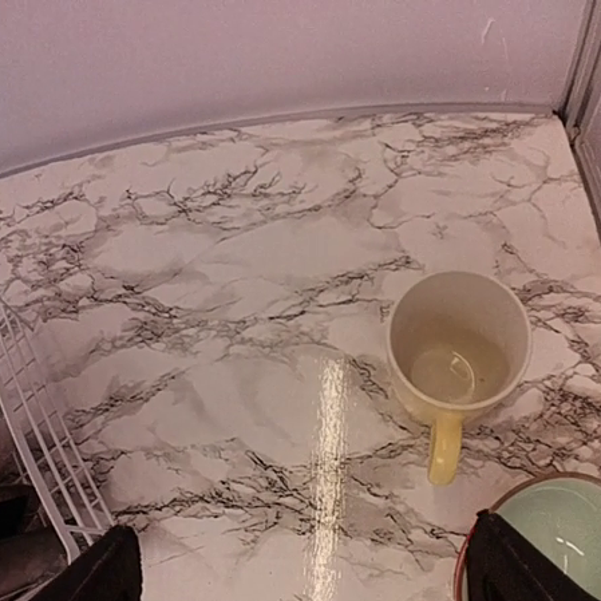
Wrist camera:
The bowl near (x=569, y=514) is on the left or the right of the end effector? right
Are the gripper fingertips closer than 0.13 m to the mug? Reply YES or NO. NO
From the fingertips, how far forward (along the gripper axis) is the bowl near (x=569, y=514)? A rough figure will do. 0.09 m
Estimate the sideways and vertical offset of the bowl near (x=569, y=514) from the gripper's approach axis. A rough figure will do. right by 0.16 m, down by 0.11 m
